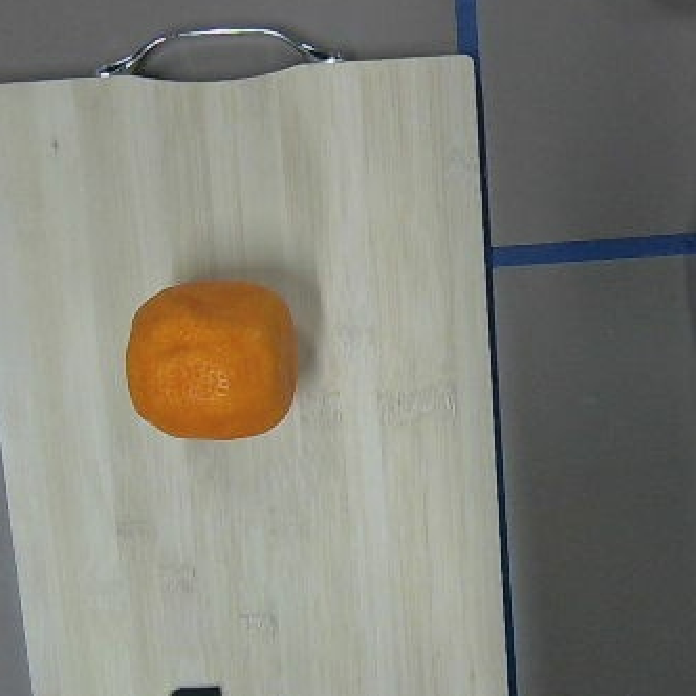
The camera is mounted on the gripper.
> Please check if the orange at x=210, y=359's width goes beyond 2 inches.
Yes.
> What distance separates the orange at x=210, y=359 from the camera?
It's roughly 40.8 centimetres from the lens.
